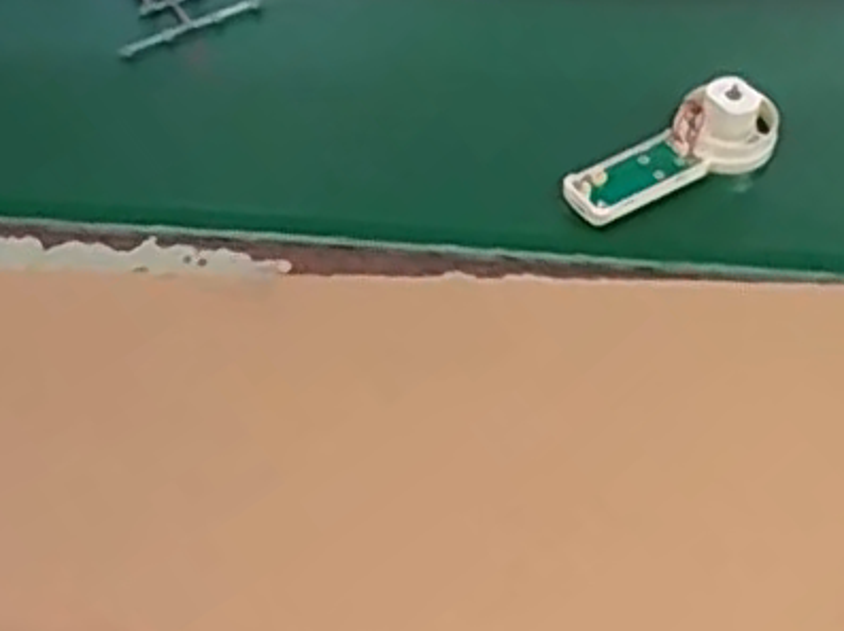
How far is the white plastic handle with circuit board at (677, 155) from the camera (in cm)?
47.8
